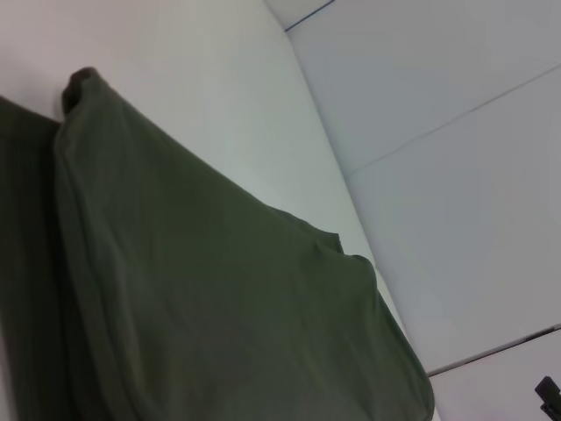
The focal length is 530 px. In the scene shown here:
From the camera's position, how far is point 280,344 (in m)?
0.380

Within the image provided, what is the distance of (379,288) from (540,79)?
45.5 cm

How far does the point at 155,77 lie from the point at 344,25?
0.814 metres

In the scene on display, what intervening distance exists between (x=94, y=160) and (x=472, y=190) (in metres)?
0.784

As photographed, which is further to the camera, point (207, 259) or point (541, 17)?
point (541, 17)

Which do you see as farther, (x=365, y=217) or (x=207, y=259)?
(x=365, y=217)

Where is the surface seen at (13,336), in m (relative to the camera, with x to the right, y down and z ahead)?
(-0.093, 0.044, 0.192)

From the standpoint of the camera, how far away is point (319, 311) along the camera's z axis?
49.1cm

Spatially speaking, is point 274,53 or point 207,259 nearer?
point 207,259

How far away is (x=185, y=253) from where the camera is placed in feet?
1.013

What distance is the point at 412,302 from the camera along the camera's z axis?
2.928 feet

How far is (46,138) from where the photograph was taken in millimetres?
251

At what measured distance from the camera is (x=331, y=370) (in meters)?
0.450

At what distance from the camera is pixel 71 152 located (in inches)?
9.11

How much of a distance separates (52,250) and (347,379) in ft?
1.058

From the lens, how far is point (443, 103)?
3.238 feet

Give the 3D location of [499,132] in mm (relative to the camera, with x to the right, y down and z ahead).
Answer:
(383, -139, 920)
